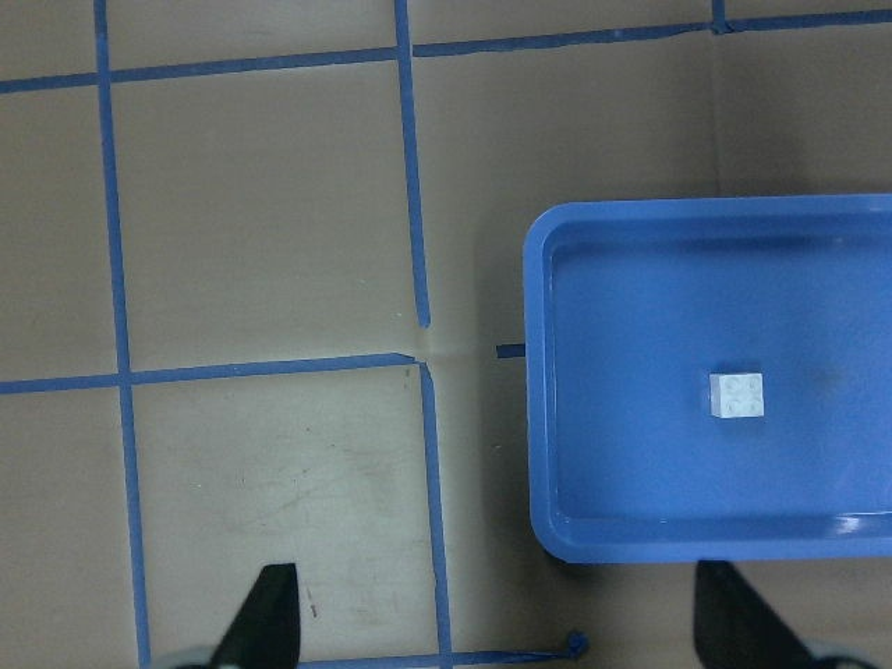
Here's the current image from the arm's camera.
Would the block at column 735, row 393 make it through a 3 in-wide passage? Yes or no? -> yes
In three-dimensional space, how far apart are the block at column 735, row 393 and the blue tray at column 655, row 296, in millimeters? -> 93 mm
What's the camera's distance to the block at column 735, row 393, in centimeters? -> 48.2 cm
